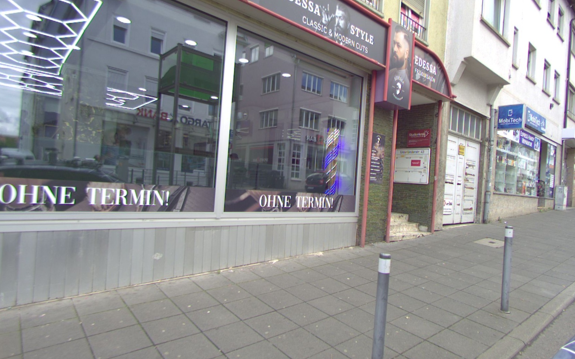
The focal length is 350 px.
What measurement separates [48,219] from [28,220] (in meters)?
0.16

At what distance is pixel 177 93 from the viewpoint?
941cm

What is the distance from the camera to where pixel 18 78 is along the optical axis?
911 cm

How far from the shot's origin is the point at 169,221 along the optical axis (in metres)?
4.16

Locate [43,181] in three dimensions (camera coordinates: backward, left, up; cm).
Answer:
(-337, 234, -2)

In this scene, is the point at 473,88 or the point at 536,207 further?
the point at 536,207

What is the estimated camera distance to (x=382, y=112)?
22.0 ft

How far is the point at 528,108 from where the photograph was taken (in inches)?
473

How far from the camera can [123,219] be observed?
3.87 metres

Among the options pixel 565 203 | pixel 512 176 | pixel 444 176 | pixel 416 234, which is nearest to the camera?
pixel 416 234

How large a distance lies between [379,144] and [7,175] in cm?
562

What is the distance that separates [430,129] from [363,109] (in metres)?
2.68

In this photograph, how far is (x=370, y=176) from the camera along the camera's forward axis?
6518 mm

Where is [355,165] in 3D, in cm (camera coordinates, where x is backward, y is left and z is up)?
(-649, -128, 26)

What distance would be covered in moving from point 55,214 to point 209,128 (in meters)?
8.76

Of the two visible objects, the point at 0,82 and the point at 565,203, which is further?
the point at 565,203

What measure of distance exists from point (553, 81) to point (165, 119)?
1633 cm

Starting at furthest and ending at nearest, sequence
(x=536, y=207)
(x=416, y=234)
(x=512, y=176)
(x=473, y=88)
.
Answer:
(x=536, y=207) → (x=512, y=176) → (x=473, y=88) → (x=416, y=234)

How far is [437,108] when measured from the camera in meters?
8.06

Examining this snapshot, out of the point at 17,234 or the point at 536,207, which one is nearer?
the point at 17,234

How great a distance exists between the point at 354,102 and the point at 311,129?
22402mm

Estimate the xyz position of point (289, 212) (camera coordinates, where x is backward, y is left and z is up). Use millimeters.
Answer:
(-5309, -34, -488)

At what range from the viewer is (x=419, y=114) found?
27.5 feet
